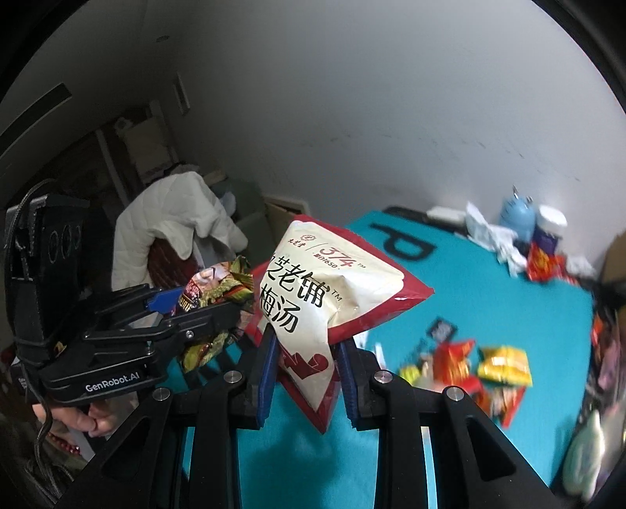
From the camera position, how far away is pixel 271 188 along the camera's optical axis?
118.7 centimetres

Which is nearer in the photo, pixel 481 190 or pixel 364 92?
pixel 481 190

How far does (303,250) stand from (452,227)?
488 millimetres

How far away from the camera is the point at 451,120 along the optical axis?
0.382 m

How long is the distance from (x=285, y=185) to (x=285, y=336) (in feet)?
3.433

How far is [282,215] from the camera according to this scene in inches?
45.33

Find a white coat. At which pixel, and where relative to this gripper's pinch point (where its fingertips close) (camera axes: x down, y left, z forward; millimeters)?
[176,219], offset (-196, 440, 577)

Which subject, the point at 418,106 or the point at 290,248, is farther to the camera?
the point at 418,106

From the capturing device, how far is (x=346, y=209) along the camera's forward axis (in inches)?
32.68

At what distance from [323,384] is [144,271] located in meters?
0.908

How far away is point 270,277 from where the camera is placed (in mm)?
108

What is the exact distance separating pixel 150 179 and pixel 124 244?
2.190m

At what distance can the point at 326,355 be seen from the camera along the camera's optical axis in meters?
0.093

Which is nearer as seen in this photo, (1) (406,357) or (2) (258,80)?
(1) (406,357)

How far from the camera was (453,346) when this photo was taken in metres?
0.225

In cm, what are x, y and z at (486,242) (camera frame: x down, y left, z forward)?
(-5.0, -35.6, 38.4)

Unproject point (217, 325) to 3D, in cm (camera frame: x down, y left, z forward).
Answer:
(3.6, 5.7, 14.1)

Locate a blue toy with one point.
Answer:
(517, 219)

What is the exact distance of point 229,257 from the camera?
852mm
